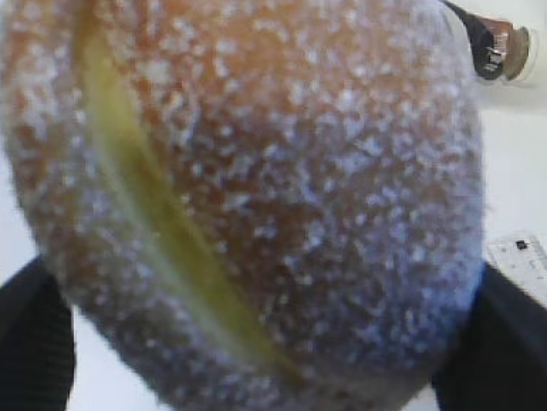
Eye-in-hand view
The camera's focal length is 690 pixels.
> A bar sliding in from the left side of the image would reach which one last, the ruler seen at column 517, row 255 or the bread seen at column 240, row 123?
The ruler
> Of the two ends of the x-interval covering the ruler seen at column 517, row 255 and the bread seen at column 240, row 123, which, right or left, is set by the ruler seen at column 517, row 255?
Right
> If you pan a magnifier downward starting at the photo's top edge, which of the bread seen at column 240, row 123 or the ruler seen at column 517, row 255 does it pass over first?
The bread
